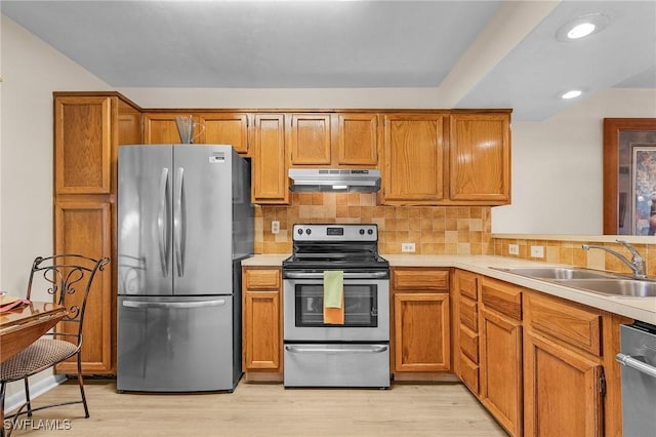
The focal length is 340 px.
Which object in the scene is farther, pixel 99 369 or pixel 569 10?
pixel 99 369

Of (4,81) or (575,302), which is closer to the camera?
(575,302)

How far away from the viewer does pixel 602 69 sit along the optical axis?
2.13 meters

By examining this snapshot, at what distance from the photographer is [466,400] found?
235 centimetres

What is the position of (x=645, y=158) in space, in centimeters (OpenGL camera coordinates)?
(279, 53, -296)

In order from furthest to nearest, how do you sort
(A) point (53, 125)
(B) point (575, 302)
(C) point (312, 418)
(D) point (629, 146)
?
(D) point (629, 146), (A) point (53, 125), (C) point (312, 418), (B) point (575, 302)

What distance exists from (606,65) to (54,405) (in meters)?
3.96

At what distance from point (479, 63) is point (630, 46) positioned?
31.9 inches

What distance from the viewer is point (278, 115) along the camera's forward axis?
2963 millimetres

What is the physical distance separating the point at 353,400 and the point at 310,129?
2.17 m

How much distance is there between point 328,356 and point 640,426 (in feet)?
5.92

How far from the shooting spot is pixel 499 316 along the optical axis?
75.0 inches

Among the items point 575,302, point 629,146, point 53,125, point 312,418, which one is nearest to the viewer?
point 575,302

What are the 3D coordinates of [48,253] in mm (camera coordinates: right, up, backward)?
(-2051, -260, -2473)

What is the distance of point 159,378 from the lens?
240cm

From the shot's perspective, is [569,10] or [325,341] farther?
[325,341]

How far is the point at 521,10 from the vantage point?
1.82 meters

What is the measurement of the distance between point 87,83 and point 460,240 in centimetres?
364

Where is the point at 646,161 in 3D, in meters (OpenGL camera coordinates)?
(2.79, 0.50, -2.95)

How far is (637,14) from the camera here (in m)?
1.55

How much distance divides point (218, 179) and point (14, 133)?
1.33m

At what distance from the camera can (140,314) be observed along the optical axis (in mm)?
2404

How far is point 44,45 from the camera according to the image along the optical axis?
96.6 inches
